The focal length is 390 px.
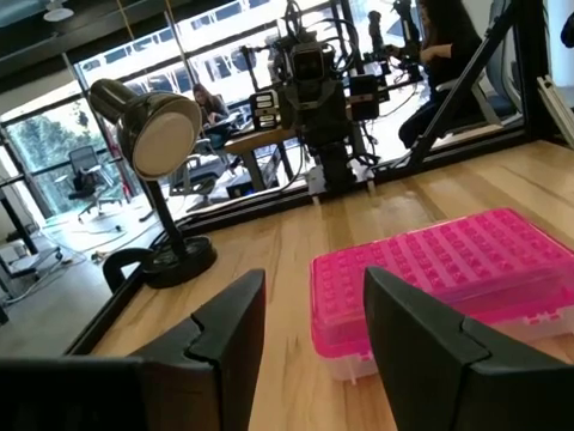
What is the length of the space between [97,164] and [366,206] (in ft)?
15.86

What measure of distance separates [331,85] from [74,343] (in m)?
0.50

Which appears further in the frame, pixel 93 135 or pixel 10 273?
pixel 93 135

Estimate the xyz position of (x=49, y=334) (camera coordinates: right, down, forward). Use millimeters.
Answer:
(-1679, 842, 2686)

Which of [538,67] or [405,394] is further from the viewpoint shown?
[538,67]

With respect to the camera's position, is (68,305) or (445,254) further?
(68,305)

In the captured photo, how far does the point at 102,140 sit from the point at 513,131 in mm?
4872

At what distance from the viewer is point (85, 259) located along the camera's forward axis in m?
4.03

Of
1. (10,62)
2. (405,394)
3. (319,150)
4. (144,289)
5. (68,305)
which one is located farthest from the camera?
(10,62)

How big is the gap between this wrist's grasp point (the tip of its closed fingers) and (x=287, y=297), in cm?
37.6

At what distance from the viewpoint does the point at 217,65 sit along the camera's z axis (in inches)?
172.30

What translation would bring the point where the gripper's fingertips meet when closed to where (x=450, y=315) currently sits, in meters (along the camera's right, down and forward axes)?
(0.023, -0.001, -0.035)

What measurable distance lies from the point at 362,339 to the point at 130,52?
492.1cm

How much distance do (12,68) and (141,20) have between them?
5.440 ft

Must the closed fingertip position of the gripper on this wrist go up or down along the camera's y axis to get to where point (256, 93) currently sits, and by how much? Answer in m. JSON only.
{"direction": "up", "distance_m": 0.207}

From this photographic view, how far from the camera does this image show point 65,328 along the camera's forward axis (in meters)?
2.68

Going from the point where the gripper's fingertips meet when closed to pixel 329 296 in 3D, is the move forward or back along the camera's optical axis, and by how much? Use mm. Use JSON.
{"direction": "forward", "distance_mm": 223}

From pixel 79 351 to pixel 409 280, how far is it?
42.9cm

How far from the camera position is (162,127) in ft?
1.72

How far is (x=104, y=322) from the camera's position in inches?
21.78

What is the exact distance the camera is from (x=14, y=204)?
14.516 feet

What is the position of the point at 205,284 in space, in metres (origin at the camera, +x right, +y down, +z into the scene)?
(-0.124, 0.105, 0.587)

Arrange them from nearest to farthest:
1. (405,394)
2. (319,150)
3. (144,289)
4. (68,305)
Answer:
(405,394)
(144,289)
(319,150)
(68,305)

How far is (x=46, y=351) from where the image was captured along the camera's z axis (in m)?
2.45

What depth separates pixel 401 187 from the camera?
0.70 meters

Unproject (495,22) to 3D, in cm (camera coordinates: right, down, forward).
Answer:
(34.5, -31.9, 64.2)

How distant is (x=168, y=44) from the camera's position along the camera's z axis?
4381mm
